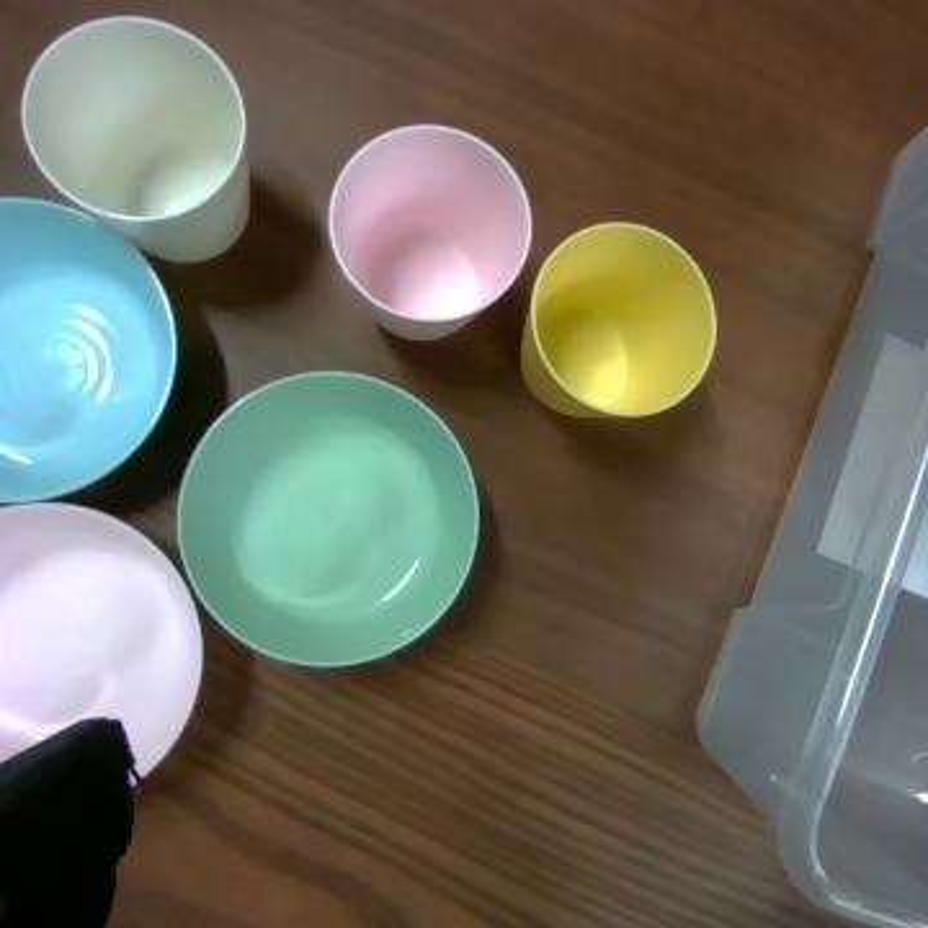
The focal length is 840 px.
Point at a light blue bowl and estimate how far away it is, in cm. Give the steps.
Location: (11, 323)
Edges: (9, 199), (9, 501)
Span in the image = 501 - 199 = 302 px
Actual span: about 12.0 cm
Distance from the camera = focal length * actual span / span in the image = 840 * 12.0 / 302 = 33.4 cm
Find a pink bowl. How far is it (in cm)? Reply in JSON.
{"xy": [34, 635], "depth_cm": 35.4}
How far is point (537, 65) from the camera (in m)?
0.417
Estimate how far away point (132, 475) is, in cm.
36.7
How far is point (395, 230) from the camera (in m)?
0.386
